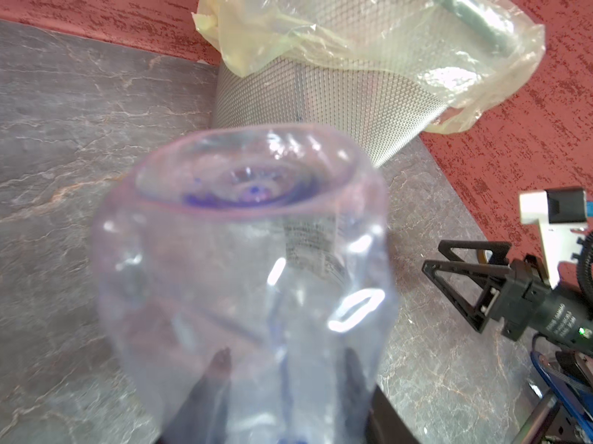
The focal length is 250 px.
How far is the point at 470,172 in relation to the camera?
0.711m

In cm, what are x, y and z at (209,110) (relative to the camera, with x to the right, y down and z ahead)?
(-14.8, -17.8, 41.7)

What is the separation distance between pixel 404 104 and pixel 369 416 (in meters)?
0.189

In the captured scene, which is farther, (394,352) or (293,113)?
(394,352)

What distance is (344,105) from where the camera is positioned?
192mm

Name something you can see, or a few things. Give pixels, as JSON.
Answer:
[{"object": "crumpled clear plastic bottle", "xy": [241, 250]}]

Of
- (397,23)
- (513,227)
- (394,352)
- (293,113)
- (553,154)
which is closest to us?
(397,23)

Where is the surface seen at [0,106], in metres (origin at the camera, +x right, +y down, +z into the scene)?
(-0.339, -0.125, 0.270)

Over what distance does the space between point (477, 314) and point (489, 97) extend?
195 mm

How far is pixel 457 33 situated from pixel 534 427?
1.811 feet

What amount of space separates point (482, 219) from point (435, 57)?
27.27 inches

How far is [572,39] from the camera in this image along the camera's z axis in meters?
0.537

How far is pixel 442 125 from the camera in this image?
0.264 meters

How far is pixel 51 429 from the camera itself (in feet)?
0.595

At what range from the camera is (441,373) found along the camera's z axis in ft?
1.234

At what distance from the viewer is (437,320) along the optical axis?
0.425 meters

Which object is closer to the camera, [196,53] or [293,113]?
[293,113]

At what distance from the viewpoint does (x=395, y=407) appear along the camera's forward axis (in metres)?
0.318
